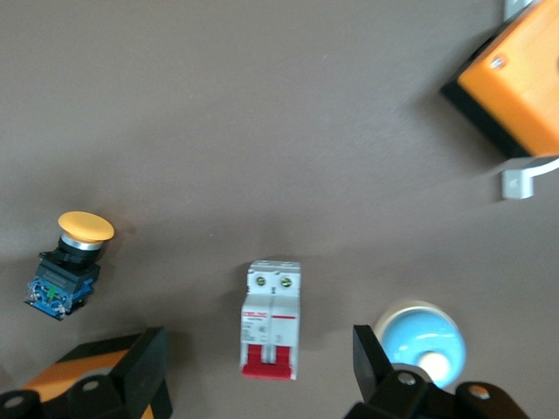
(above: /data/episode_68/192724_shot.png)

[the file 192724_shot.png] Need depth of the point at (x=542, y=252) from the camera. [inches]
10.3 in
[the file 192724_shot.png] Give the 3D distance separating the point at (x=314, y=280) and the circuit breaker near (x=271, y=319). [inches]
2.8 in
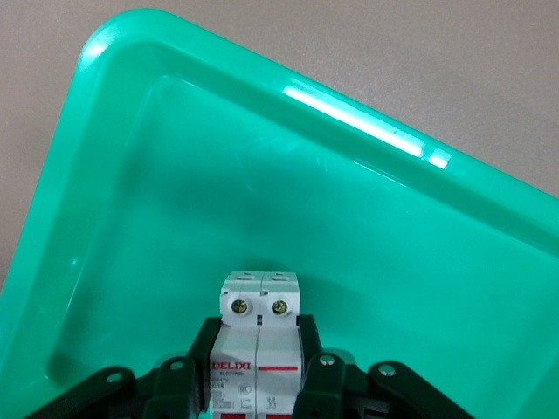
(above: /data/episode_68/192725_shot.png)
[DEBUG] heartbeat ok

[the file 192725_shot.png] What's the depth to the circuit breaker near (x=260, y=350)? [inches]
5.3 in
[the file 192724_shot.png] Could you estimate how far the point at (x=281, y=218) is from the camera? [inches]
10.7 in
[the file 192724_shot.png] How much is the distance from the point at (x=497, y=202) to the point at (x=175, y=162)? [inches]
10.1 in
